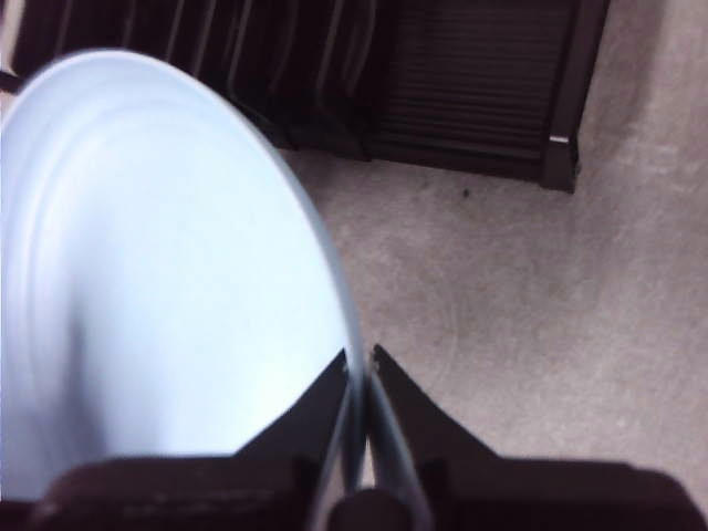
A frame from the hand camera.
Input: What's the z-distance of pixel [68, 313] from the camera (millimeters)?
Output: 206 mm.
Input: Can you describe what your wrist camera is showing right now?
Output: A pale plate is held at the tips of my dark gripper fingers and fills much of the left side of the view. Behind it are a dark rack with slots and a ridged section, resting on a mottled greyish-beige surface.
Input: How much further from the camera does the rack located at [477, 79] appear to be than the plate located at [167, 277] (millimeters)?
Output: 105 mm.
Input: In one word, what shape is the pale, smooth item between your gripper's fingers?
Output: Round
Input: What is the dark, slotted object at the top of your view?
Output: It looks like a dish rack.
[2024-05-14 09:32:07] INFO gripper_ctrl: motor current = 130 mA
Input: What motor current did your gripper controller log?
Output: The logged motor current was 130 mA.
